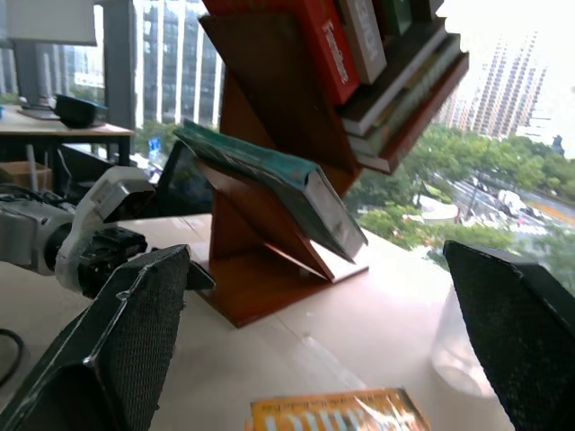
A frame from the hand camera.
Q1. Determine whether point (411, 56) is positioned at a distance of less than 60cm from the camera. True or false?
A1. True.

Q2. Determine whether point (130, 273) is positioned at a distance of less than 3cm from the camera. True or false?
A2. False.

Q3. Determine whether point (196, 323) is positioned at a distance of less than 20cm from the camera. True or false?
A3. False.

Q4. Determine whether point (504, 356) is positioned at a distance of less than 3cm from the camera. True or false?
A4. False.

